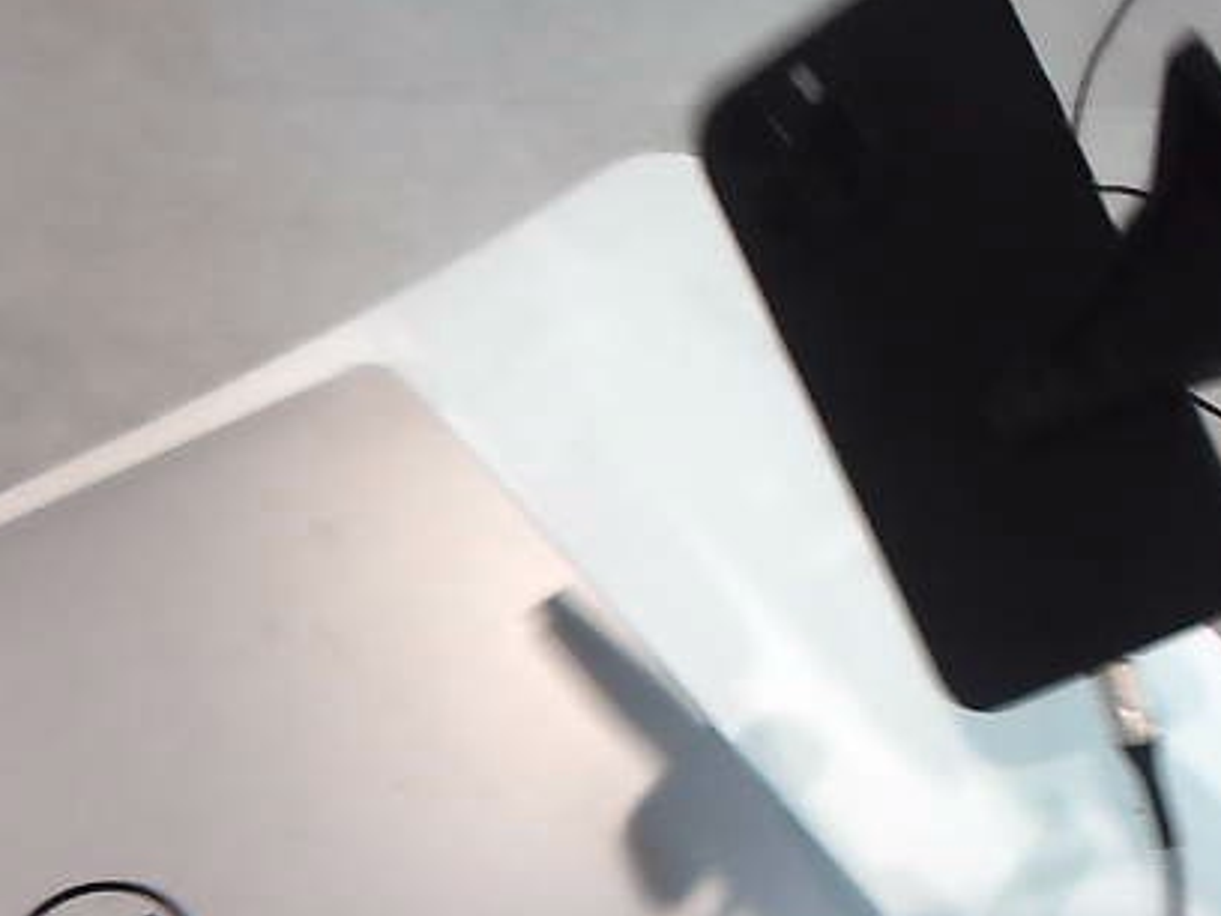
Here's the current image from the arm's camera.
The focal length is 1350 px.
To fit around the phone @ [896, 163], the fingers should spread 7.1 cm.
The depth of the phone @ [896, 163] is 31.0 cm.
The true length of the phone @ [896, 163], not its pixel size, is 15.9 cm.
